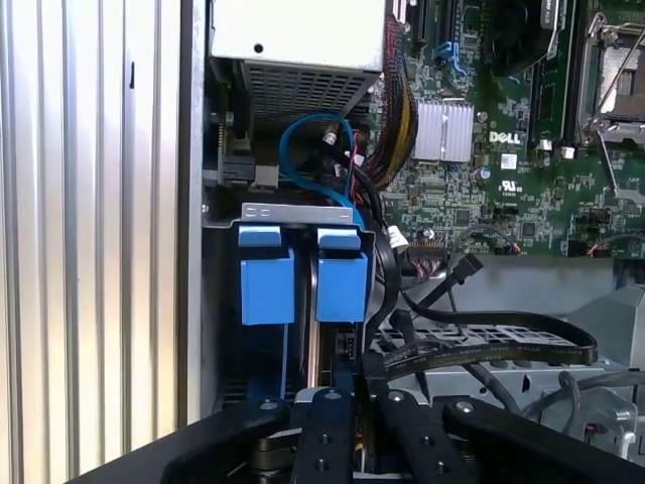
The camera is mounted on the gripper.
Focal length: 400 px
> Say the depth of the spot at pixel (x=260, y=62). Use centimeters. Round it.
14 cm
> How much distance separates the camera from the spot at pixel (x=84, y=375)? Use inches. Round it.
12 in
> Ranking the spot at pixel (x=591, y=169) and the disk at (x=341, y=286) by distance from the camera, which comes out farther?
the spot at pixel (x=591, y=169)
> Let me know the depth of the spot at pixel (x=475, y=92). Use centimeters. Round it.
30 cm
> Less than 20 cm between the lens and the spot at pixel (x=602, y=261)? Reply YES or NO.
NO
